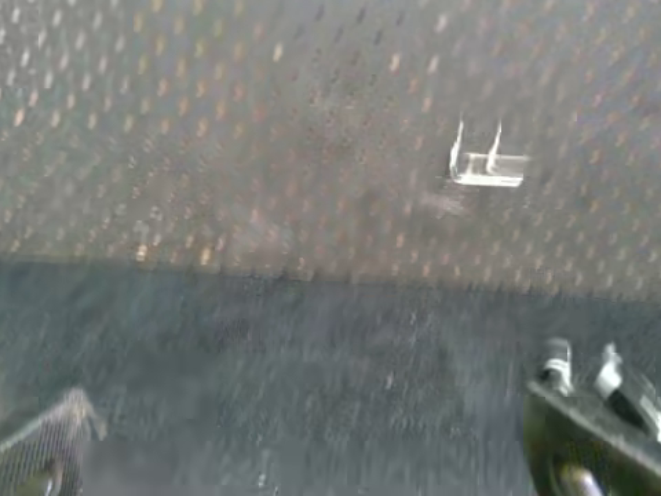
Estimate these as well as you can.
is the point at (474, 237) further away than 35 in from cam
nope
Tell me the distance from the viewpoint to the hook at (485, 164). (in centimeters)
33.5 cm
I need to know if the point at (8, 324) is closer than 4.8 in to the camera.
nope
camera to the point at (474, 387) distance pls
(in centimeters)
29.3 cm
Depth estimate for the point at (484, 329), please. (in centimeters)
34.0 cm
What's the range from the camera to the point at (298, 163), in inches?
12.8 in
